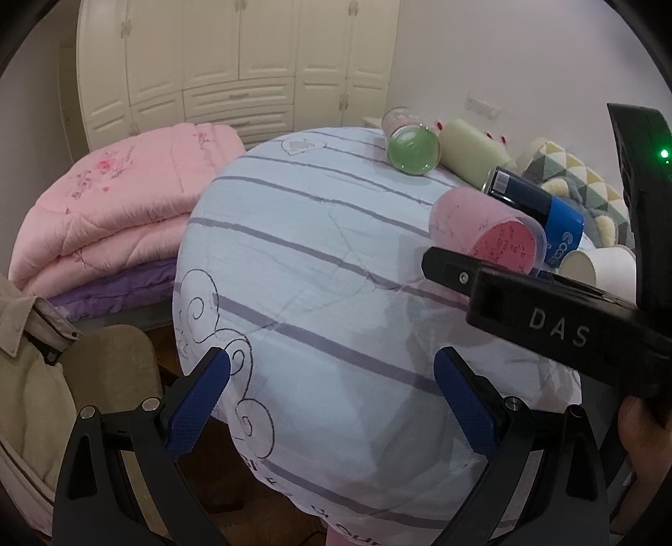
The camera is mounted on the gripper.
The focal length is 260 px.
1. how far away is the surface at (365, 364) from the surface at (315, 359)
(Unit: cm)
~2.4 centimeters
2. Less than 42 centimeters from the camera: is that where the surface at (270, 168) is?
Yes
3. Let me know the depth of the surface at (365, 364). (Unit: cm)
~11.6 centimeters
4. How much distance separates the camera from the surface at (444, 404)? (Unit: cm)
~10.3 centimeters
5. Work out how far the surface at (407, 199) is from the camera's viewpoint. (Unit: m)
~0.236 meters
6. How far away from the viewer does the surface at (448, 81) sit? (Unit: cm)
~115.9 centimeters
